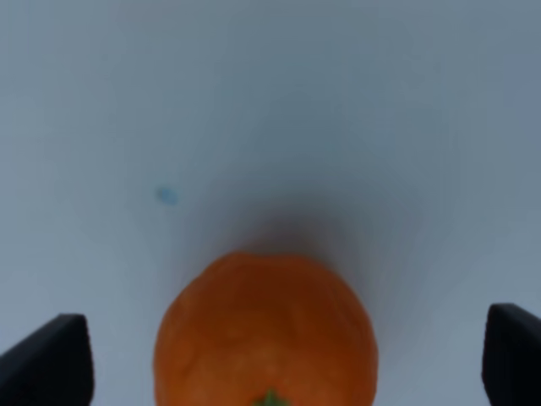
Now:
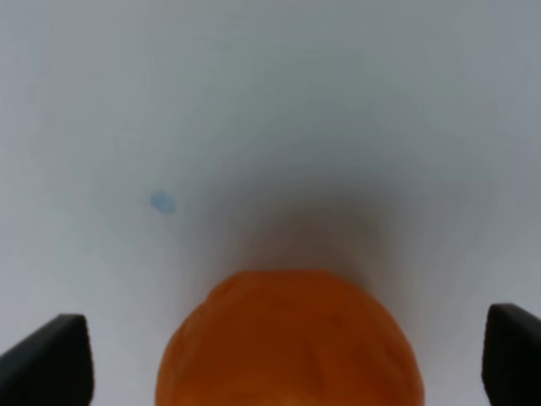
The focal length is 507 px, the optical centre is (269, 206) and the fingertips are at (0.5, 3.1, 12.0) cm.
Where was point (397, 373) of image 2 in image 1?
[355, 332]
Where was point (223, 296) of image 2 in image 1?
[216, 270]
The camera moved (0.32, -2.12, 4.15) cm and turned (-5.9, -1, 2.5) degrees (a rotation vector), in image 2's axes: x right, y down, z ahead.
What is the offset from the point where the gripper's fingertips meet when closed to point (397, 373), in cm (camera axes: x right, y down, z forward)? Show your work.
Same point in image 1: (355, 332)
Lens distortion: small
With the camera's turn undone = (355, 332) rotated by (5.9, 1, -2.5) degrees = (367, 274)
Disparity in y = 274 − 373 = -99 px
Pixels from centre = 274 − 206 = 68 px
Depth = (focal length × move down − pixels from centre × move ahead) ÷ disparity = (507 × (-2.12) − 68 × 4.15) ÷ (-99) = (-1074.84 − 282.2) ÷ (-99) = -1357.04 ÷ (-99) = 13.7 cm
Right of the camera = (x − centre x) × depth ÷ focal length = (397 − 269) × 13.7 ÷ 507 = 3.5 cm
Down from the camera = (y − centre y) × depth ÷ focal length = (373 − 206) × 13.7 ÷ 507 = 4.5 cm
Offset = (right, down, depth) − fingertips = (3.5, 4.5, 13.7) − (0.5, 3.1, 12.0) = (3.0, 1.4, 1.7) cm
Would closing now pinch that exact spot? no
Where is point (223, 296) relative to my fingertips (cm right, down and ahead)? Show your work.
Same point in image 1: (216, 270)
Lens distortion: small
With the camera's turn undone = (216, 270) rotated by (5.9, 1, -2.5) degrees = (227, 219)
Disparity in y = 219 − 296 = -77 px
Pixels from centre = 219 − 206 = 13 px
Depth = (focal length × move down − pixels from centre × move ahead) ÷ disparity = (507 × (-2.12) − 13 × 4.15) ÷ (-77) = (-1074.84 − 53.95) ÷ (-77) = -1128.79 ÷ (-77) = 14.7 cm
Right of the camera = (x − centre x) × depth ÷ focal length = (223 − 269) × 14.7 ÷ 507 = -1.3 cm
Down from the camera = (y − centre y) × depth ÷ focal length = (296 − 206) × 14.7 ÷ 507 = 2.6 cm
Offset = (right, down, depth) − fingertips = (-1.3, 2.6, 14.7) − (0.5, 3.1, 12.0) = (-1.8, -0.5, 2.7) cm
Would closing now pinch that exact spot? no
